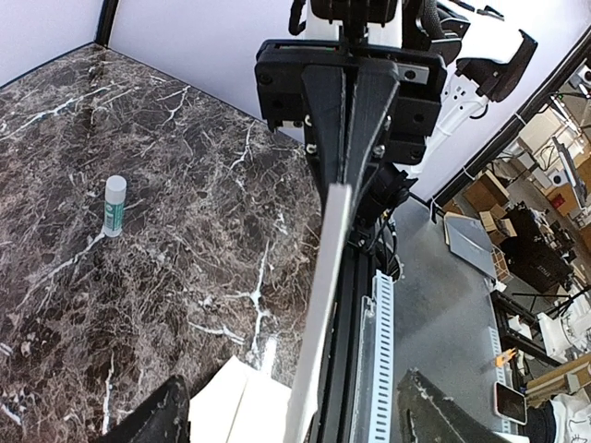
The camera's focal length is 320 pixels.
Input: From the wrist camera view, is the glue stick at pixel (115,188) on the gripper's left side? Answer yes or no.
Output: Yes.
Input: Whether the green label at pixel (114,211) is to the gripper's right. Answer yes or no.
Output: No.
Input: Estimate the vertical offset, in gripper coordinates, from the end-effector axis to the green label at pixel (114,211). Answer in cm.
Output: The up/down offset of the green label at pixel (114,211) from the tool axis, in gripper coordinates, is 3.3 cm down.
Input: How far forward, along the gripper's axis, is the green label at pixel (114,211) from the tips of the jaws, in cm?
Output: The green label at pixel (114,211) is 23.7 cm ahead.
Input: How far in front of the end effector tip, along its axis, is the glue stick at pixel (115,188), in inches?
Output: 9.0 in or so.
